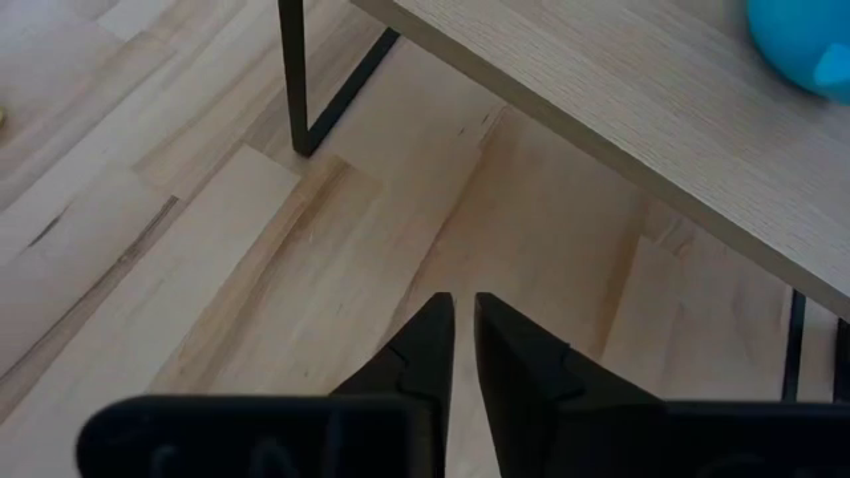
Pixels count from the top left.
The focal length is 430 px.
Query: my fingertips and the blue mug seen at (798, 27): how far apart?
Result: 0.188 m
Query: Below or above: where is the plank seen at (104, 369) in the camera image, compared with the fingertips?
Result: below
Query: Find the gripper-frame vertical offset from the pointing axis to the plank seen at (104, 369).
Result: 0.081 m down
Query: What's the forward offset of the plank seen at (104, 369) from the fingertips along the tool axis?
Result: 0.088 m
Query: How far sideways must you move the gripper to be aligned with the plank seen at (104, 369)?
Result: 0.178 m to the left
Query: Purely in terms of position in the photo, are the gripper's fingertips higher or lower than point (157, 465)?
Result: higher
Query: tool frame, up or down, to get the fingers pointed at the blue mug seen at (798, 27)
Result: up
